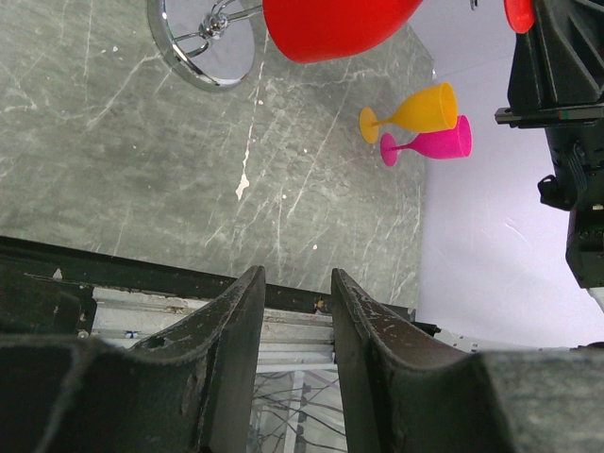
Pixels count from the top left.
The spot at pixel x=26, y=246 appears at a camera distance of 326 mm.
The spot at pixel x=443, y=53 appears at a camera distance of 1009 mm.
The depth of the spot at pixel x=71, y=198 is 347 mm.
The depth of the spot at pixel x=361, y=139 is 739 mm.
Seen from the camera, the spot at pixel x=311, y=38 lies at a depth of 266 mm.
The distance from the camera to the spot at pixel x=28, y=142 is 323 mm.
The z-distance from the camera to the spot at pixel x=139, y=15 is 401 mm.
